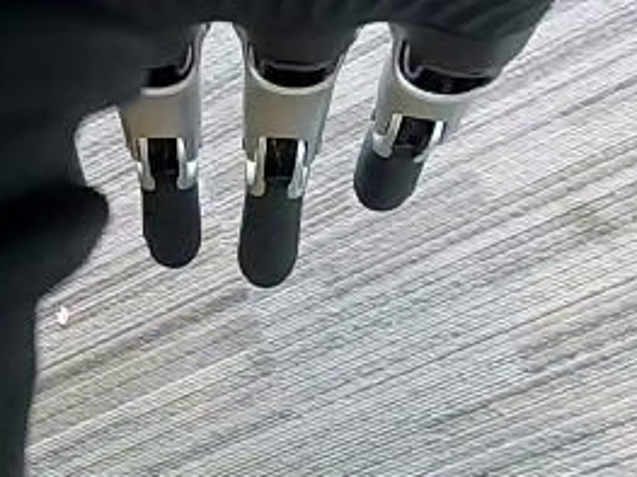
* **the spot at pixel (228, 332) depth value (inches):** 23.3
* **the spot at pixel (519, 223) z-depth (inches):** 22.5
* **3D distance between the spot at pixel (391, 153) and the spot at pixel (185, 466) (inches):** 18.2
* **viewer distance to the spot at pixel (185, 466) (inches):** 22.1
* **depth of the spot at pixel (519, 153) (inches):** 23.2
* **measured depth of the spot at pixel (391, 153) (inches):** 6.4
